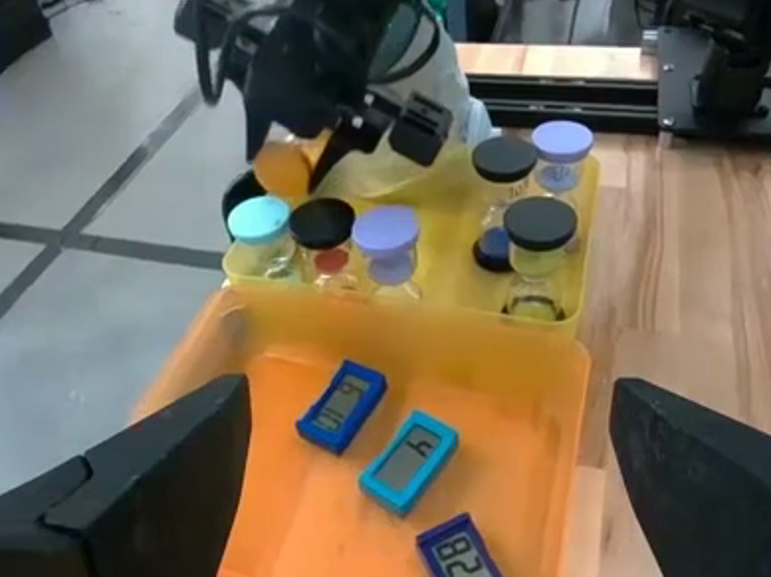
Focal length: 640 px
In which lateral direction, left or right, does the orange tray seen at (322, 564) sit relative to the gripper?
left
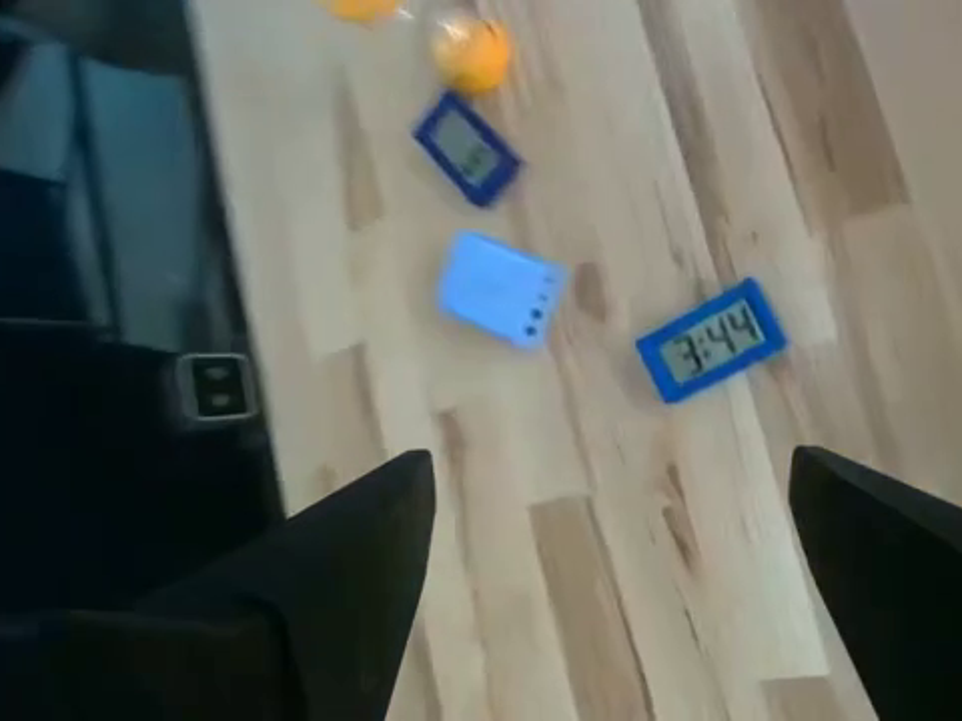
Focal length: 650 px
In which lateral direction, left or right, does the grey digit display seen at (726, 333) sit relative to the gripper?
right
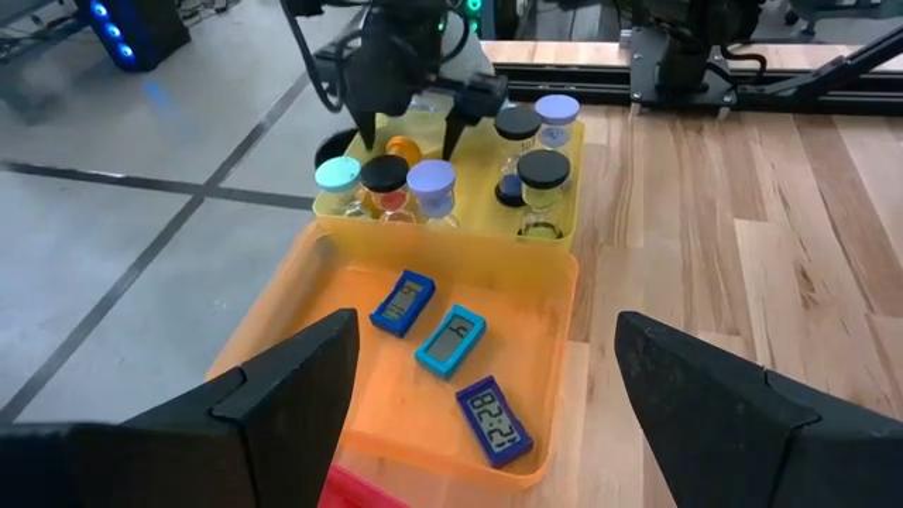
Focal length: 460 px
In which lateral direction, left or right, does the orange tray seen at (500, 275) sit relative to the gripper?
right
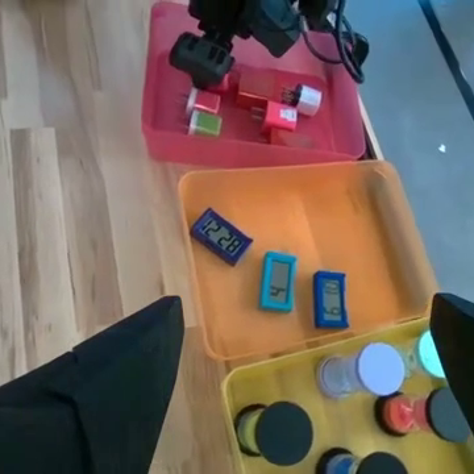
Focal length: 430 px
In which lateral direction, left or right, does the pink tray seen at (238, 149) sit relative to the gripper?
left
